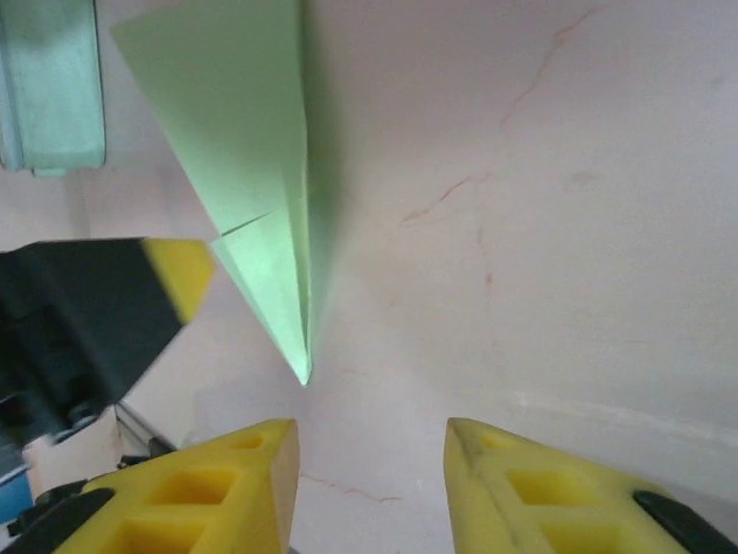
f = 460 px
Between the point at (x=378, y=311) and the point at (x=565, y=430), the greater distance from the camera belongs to the point at (x=378, y=311).
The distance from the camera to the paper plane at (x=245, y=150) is 8.4 inches.
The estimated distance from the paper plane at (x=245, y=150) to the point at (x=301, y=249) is 2.2 inches.
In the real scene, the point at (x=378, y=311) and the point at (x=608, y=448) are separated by 4.1 inches, point to point.
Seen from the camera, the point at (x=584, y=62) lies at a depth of 4.9 inches.
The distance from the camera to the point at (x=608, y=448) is 5.4 inches.
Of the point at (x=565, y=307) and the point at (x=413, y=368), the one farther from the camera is the point at (x=413, y=368).
